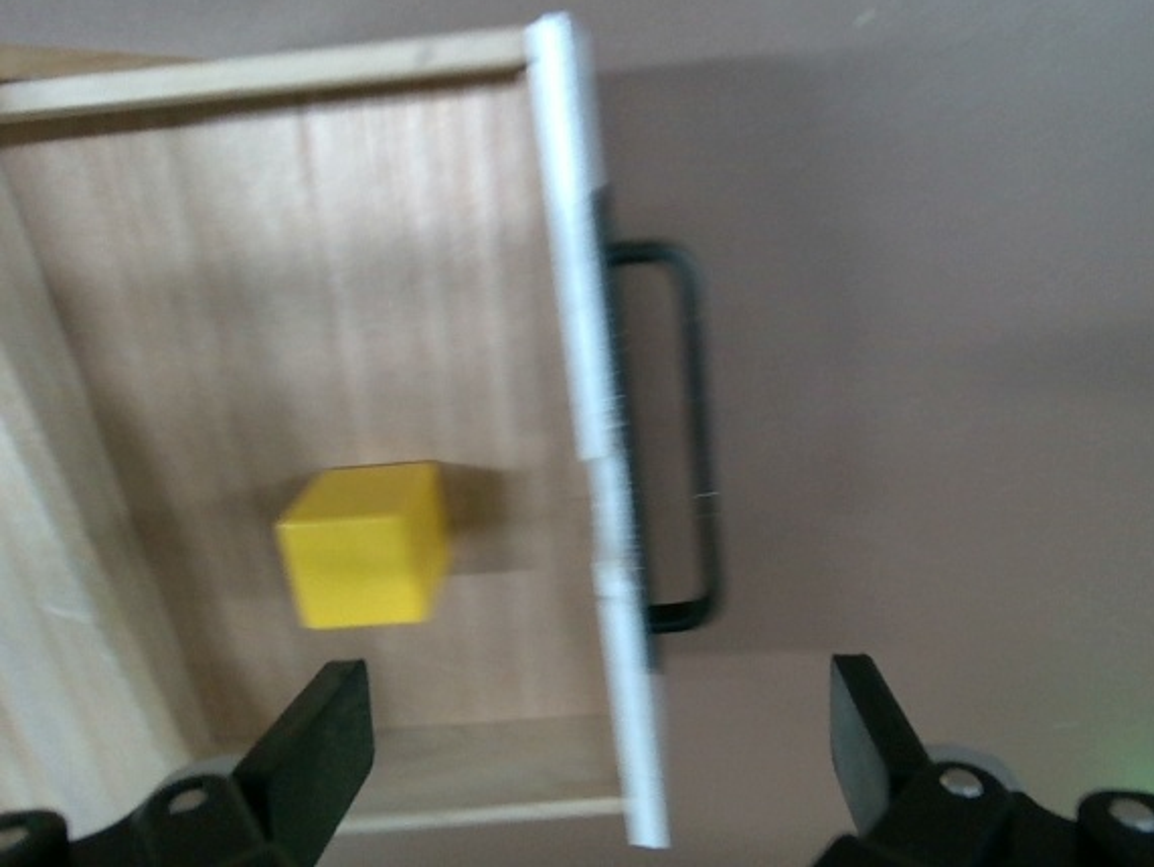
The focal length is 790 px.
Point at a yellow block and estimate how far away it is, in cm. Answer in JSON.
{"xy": [361, 533], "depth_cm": 28.7}
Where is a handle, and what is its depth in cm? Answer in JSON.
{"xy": [669, 618], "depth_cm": 33.6}
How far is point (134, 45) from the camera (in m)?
0.394
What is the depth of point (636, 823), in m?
0.318
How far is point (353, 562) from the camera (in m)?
0.291
